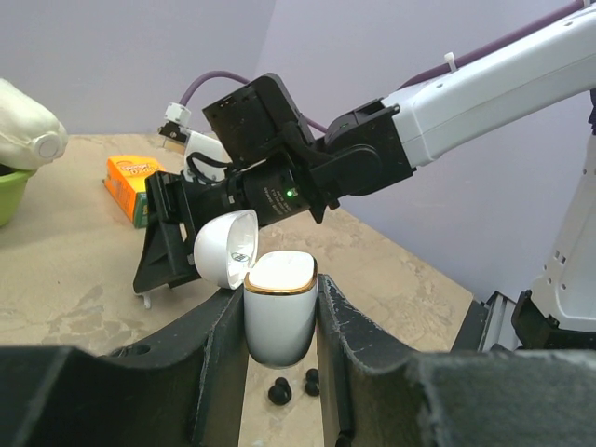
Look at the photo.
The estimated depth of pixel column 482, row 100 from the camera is 268 millimeters.
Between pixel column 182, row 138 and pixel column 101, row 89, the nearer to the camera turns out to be pixel column 182, row 138.
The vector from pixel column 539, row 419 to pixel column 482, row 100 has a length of 285 millimeters.
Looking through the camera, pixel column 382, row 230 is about 810 millimeters away.
